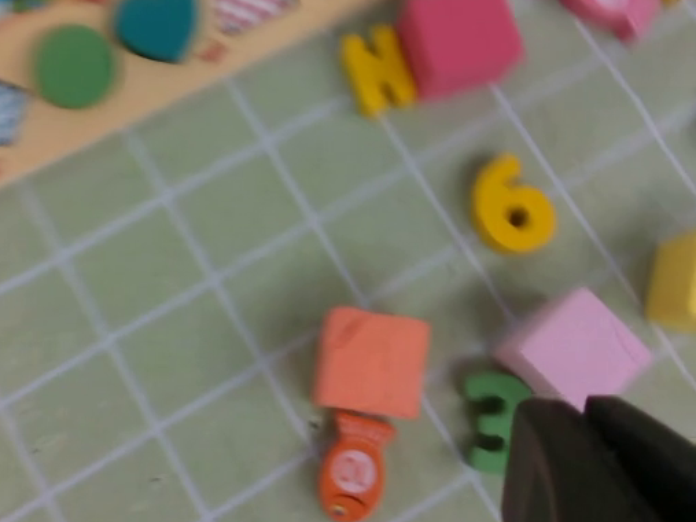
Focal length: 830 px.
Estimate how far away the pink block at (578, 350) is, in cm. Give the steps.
Physical span: about 4.1 cm
Edge pixels: (537, 392), (614, 314)
Span in the image = sqrt((614 - 537)^2 + (392 - 314)^2) = 110 px
Distance from the camera = focal length * physical span / span in the image = 830 * 4.1 / 110 = 30.9 cm
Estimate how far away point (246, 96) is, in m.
0.37
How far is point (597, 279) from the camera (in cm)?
35.2
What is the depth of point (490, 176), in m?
0.35
